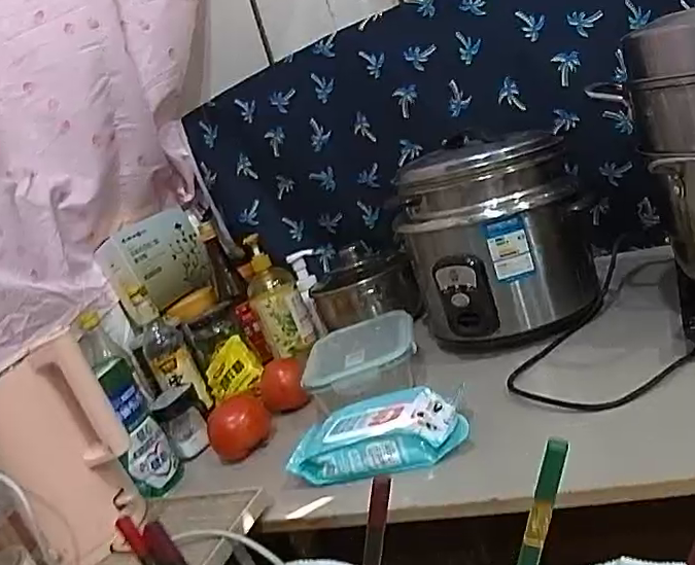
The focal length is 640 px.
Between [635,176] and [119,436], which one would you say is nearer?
[119,436]

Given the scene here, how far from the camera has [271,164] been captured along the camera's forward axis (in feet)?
3.963

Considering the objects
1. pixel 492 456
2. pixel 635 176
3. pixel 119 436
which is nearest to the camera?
pixel 492 456

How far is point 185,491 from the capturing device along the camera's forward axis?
0.789 meters

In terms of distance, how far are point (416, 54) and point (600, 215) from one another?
1.337 feet

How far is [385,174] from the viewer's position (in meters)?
1.127

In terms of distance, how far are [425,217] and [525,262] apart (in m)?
0.138

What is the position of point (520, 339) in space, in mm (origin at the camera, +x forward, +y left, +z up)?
(793, -220, -70)

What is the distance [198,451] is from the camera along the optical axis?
886mm

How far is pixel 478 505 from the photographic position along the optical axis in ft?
1.705

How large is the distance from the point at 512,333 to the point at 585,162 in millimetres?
365

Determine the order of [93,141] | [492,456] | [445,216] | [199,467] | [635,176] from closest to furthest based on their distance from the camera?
[492,456] < [445,216] < [199,467] < [635,176] < [93,141]

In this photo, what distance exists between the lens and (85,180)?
1.045 m

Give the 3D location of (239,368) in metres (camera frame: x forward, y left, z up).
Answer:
(0.982, 0.169, -0.127)

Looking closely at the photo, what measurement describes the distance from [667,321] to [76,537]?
29.44 inches

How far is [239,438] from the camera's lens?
79.5 cm

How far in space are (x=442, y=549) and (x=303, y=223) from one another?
31.20 inches

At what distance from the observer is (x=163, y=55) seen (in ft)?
3.776

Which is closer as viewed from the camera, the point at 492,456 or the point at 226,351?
the point at 492,456

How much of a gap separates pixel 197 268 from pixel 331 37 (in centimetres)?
48.2

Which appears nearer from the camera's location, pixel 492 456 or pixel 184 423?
pixel 492 456

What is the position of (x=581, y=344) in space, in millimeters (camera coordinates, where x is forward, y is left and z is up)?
(747, -286, -71)

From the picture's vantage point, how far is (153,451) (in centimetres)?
81.4
